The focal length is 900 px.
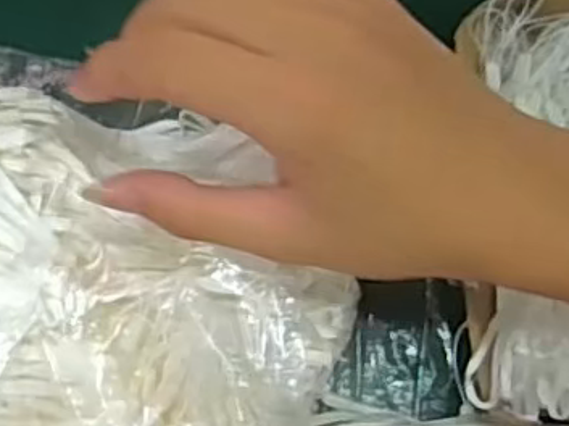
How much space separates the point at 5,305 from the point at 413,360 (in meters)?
0.184

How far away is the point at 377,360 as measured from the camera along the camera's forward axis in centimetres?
40.9

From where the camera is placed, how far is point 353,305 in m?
0.393

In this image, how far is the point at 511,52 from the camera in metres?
0.413

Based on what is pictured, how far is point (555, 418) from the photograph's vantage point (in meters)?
0.372

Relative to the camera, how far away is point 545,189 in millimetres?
283

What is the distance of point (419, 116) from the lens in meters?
0.268

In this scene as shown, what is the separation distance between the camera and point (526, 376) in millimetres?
385

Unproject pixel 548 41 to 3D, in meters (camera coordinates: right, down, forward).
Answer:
(0.112, -0.072, 0.411)

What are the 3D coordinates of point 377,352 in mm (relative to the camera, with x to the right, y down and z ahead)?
(42, 64, 410)

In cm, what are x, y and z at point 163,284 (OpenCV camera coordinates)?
(-4.5, 2.6, 32.8)

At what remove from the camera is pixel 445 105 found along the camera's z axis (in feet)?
0.903

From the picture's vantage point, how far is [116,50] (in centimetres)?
27.1
